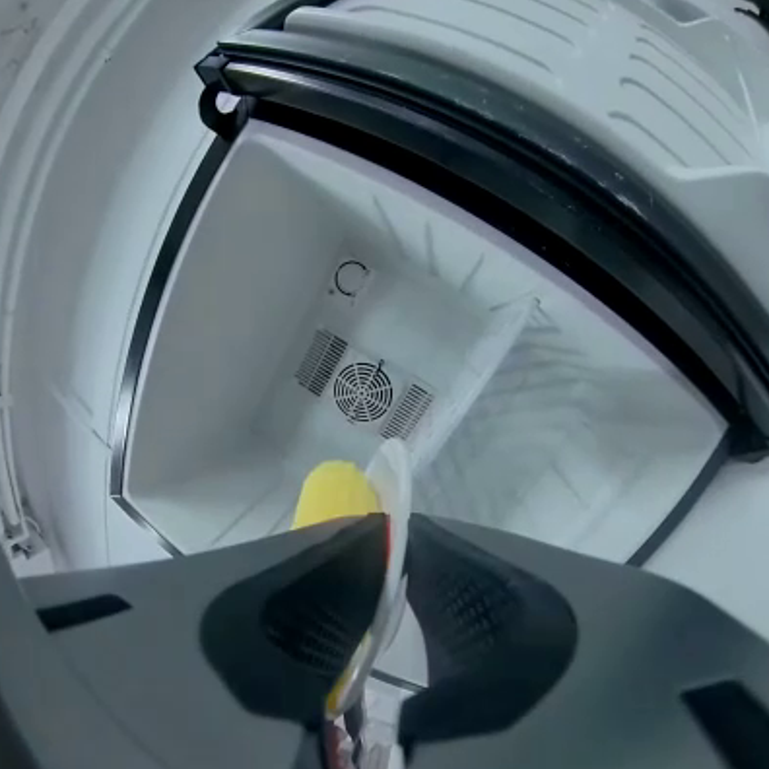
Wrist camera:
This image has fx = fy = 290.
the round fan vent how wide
8.0 centimetres.
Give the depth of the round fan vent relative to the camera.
38.9 centimetres.
